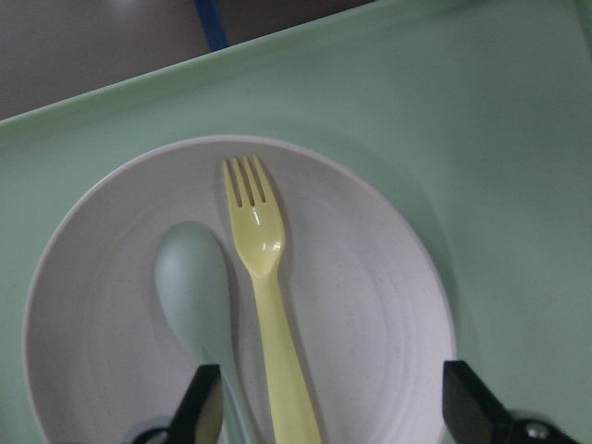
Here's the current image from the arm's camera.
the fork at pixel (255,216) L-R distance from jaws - left 3.3 cm
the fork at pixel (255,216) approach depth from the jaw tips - 5.0 cm
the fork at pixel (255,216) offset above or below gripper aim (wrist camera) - up 5.6 cm
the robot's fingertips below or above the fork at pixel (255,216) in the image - below
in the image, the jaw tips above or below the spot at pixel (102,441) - above
